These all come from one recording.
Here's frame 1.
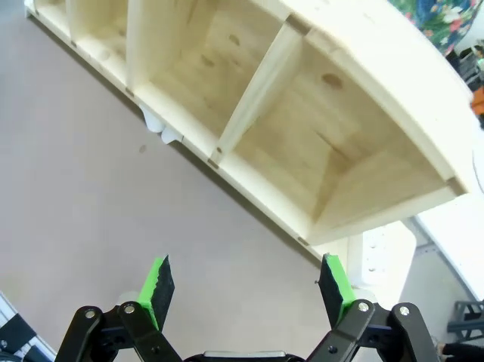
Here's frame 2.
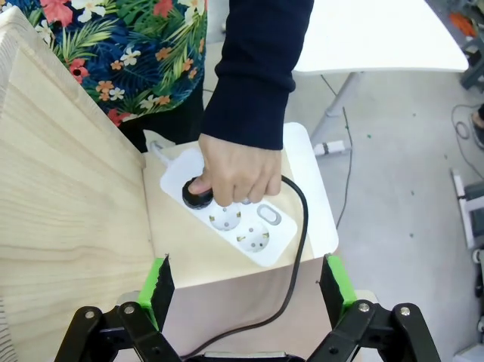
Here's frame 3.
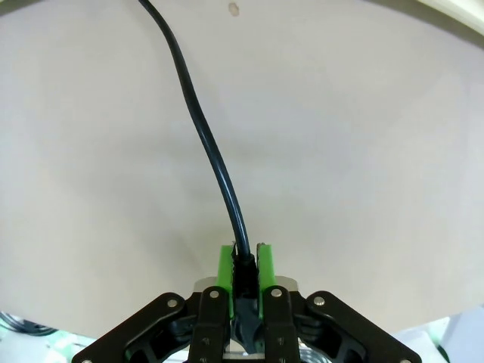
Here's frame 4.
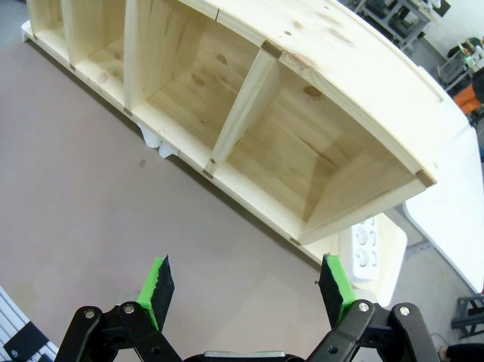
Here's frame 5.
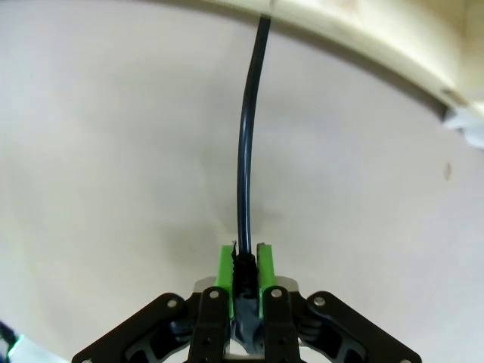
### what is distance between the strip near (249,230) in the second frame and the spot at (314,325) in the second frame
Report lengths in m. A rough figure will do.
0.19m

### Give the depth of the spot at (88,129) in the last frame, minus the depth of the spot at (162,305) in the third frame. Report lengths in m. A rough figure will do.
0.09m

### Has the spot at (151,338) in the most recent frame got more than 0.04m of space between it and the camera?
yes

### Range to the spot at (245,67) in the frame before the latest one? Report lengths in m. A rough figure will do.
0.47m

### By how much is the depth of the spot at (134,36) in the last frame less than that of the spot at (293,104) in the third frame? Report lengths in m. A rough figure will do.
0.07m

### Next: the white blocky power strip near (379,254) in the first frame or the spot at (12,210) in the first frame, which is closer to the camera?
the spot at (12,210) in the first frame

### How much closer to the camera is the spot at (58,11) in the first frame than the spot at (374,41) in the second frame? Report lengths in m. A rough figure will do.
0.12m

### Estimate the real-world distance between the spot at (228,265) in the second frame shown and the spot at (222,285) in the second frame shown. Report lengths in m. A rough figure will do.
0.06m

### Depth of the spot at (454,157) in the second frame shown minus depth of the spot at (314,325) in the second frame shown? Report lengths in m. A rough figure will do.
1.04m

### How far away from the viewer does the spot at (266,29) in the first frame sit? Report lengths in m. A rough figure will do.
0.39m

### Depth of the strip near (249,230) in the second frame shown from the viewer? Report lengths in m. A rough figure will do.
0.34m

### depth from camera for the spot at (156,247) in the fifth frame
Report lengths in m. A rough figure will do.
0.21m

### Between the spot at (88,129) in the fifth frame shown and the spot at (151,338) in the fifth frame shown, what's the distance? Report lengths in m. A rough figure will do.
0.17m

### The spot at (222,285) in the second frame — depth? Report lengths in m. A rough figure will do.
0.39m

